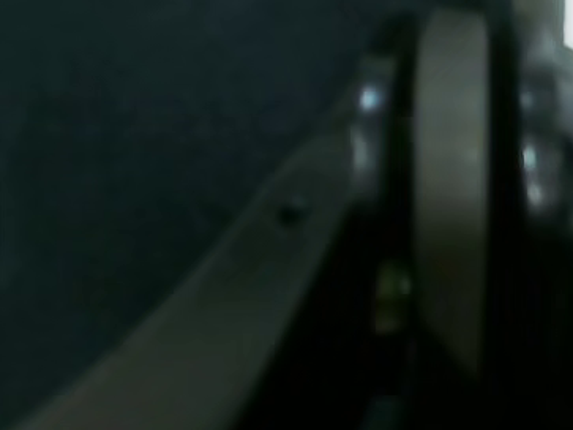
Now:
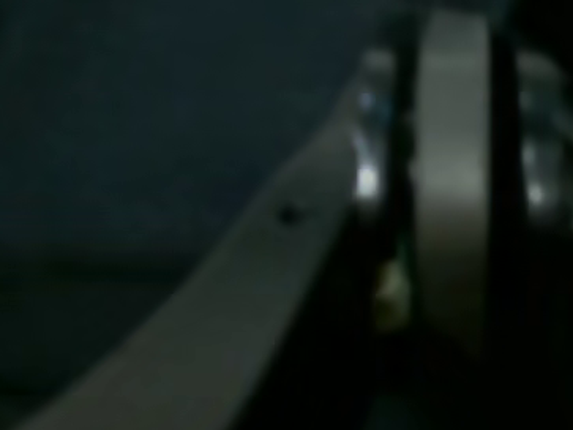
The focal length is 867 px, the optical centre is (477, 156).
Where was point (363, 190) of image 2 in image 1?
on the gripper
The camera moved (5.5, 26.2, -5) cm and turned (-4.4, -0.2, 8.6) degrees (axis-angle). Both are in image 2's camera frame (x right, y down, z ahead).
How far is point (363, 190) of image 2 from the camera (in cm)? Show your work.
Same point in image 1: it moves with the camera, so can't triangulate
Depth ≈ 9.1 cm
